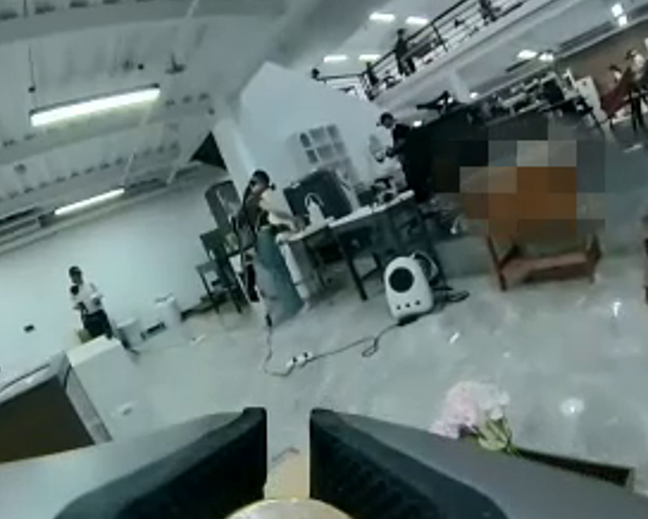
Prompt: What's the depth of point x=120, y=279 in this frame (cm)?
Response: Close to 494.7 cm.

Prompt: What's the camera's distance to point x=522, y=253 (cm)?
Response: I'd say 238.2 cm.

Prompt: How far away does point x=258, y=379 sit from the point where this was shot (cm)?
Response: Estimated at 252.1 cm.

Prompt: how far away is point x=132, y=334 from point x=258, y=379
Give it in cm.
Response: The distance is about 341.9 cm.

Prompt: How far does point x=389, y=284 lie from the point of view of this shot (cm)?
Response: Approximately 256.0 cm.

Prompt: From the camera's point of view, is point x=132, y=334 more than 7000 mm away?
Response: No.

